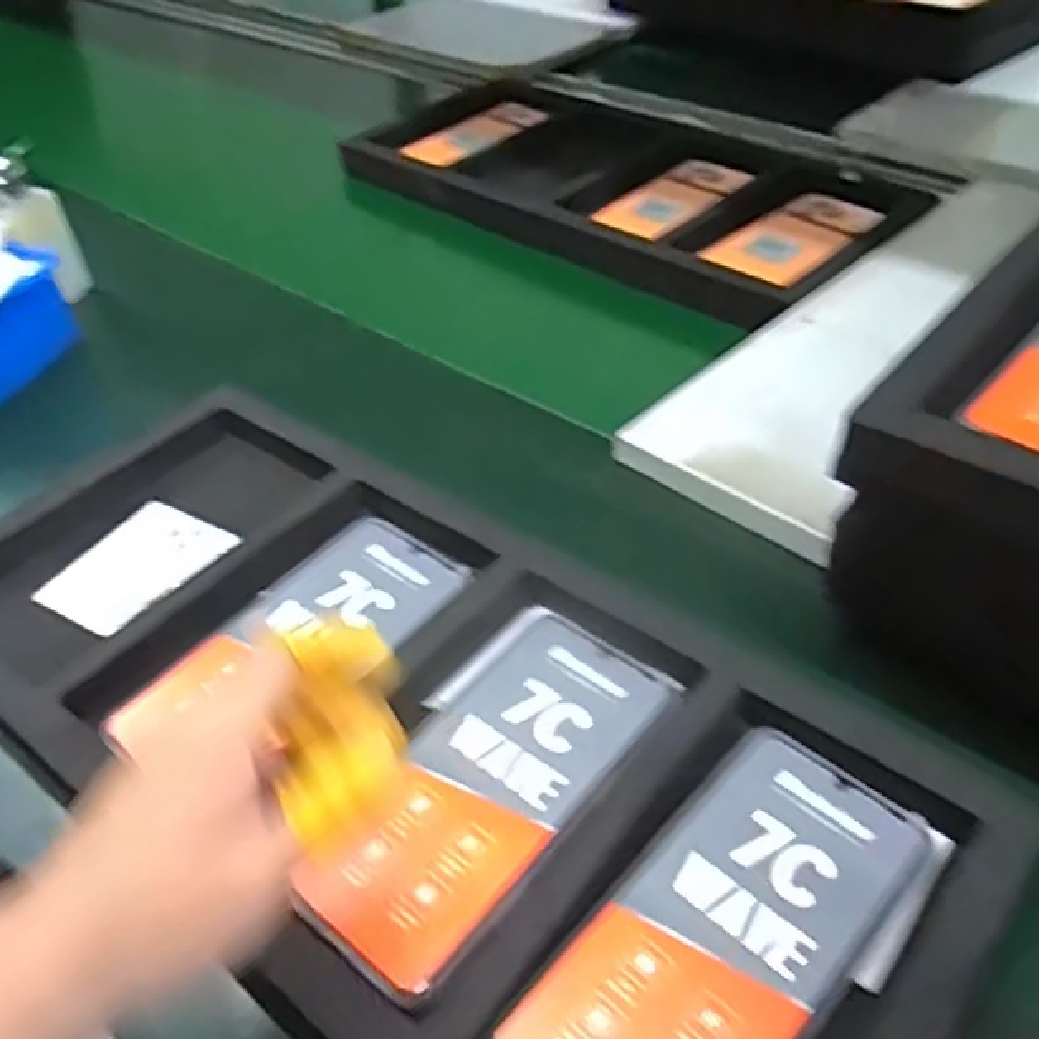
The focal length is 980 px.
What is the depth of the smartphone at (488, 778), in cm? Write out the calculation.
Edges: (602, 642), (342, 949)
Actual size across the line of sight: about 16.1 cm
Size in pixels = sqrt((602 - 342)^2 + (949 - 642)^2) = 402 px
Distance = focal length * actual size / size in pixels = 980 * 16.1 / 402 = 39.2 cm
